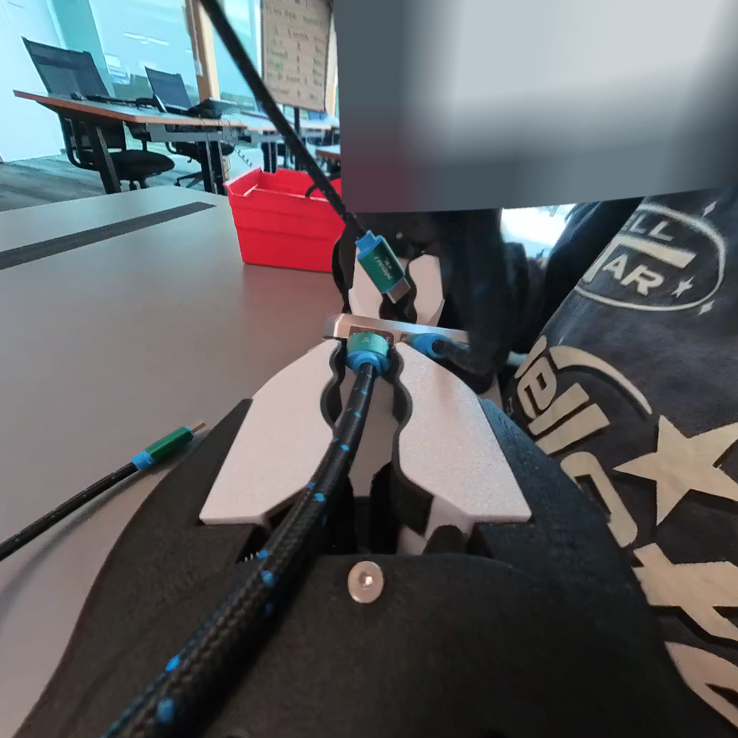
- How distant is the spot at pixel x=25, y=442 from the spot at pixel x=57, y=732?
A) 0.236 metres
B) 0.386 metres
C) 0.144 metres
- A)
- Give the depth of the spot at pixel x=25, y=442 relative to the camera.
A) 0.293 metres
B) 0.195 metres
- B)
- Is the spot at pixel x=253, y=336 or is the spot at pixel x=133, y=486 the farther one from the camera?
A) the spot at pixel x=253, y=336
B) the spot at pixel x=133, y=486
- A)
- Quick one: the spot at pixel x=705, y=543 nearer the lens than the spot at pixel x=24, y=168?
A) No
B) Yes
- B)
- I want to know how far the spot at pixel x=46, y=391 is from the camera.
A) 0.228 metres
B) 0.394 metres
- A)
